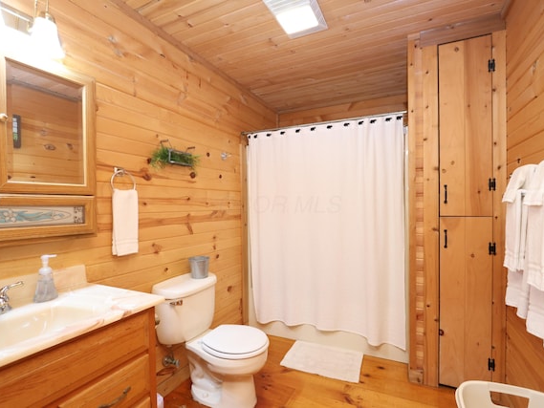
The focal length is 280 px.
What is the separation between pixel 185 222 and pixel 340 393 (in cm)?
158

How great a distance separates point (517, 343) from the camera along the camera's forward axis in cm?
150

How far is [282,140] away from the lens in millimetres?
2518

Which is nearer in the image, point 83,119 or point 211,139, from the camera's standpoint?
point 83,119

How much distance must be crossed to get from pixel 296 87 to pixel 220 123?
0.86 metres

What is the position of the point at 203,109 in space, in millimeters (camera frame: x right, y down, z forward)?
(-539, -747, 2205)

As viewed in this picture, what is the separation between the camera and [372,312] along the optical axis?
2195 mm

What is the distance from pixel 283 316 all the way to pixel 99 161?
6.40 ft

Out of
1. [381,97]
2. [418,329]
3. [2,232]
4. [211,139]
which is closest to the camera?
[2,232]

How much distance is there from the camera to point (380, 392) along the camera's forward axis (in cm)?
183

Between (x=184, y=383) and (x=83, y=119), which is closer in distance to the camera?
(x=83, y=119)

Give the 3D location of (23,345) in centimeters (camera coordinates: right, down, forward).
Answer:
(-68, 39, 79)

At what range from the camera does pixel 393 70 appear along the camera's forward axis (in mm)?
2319

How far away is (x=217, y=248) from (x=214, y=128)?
1008 millimetres

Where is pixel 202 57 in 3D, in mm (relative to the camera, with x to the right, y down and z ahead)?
(-537, -1135, 2168)

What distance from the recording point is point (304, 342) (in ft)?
8.12

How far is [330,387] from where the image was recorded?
189 centimetres

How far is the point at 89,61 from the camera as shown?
57.0 inches

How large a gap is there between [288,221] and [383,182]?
2.87 ft

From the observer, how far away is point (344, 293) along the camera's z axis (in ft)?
7.60

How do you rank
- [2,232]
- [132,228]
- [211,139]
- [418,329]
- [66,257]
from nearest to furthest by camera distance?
[2,232], [66,257], [132,228], [418,329], [211,139]

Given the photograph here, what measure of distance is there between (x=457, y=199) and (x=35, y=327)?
7.50 feet

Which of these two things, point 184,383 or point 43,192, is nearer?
point 43,192
